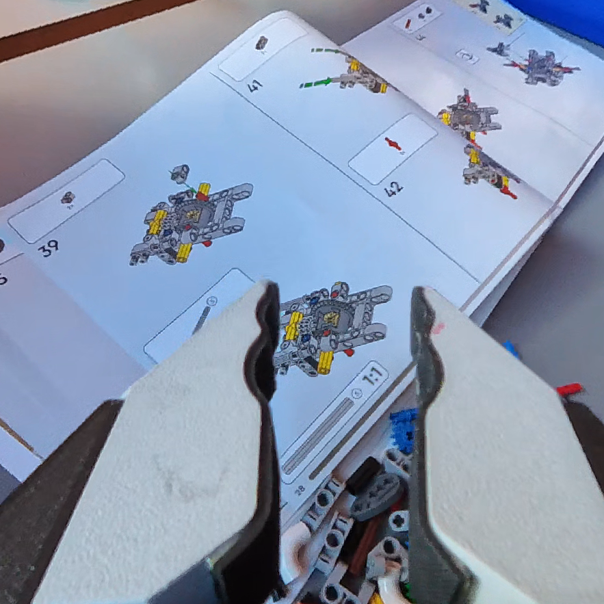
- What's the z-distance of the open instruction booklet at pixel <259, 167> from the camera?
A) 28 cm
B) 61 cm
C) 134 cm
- A
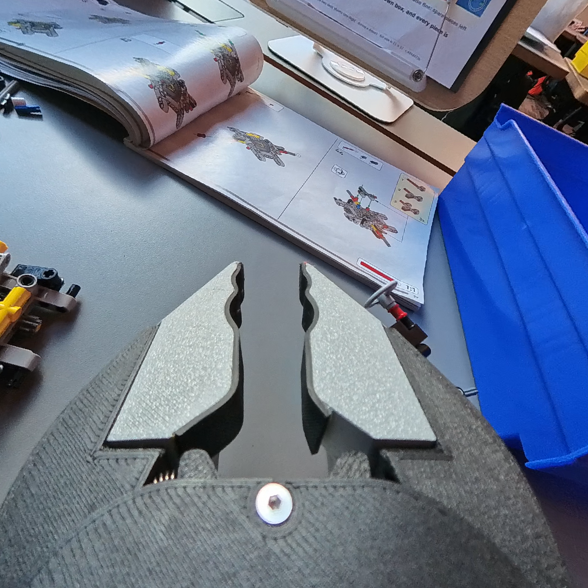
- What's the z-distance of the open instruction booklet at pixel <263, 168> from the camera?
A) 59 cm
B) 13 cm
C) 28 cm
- C
